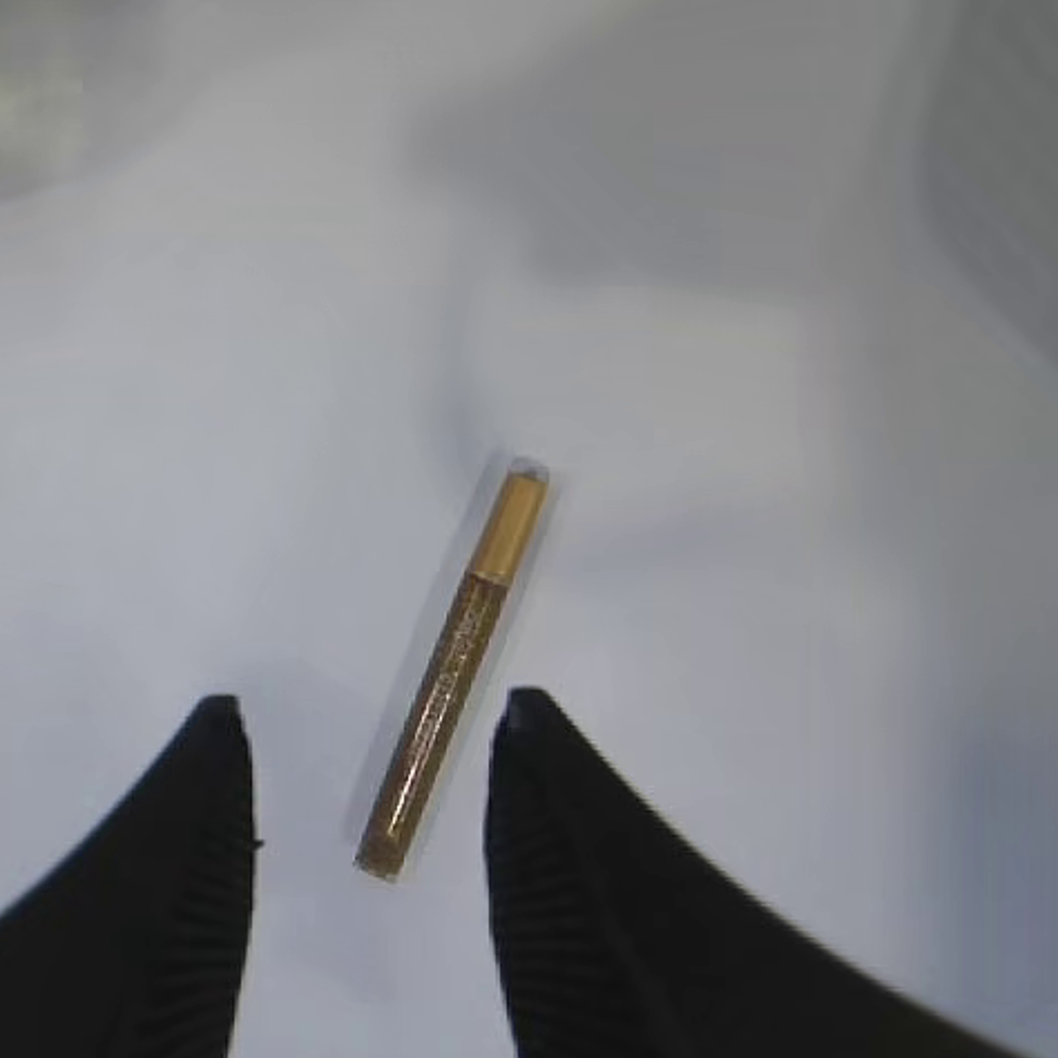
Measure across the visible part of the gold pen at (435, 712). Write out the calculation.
Real size ~ 13.3 cm
Edge pixels: (372, 874), (531, 467)
Size in the image = sqrt((531 - 372)**2 + (874 - 467)**2) = 437 px
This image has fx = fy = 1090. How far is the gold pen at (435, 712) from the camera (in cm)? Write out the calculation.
Depth = focal length * real size / size in the image = 1090 * 13.3 / 437 = 33.2 cm
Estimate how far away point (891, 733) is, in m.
0.305
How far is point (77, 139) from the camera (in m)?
0.362
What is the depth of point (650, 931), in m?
0.073
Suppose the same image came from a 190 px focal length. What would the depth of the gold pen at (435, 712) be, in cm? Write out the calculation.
Depth = focal length * real size / size in the image = 190 * 13.3 / 437 = 5.8 cm
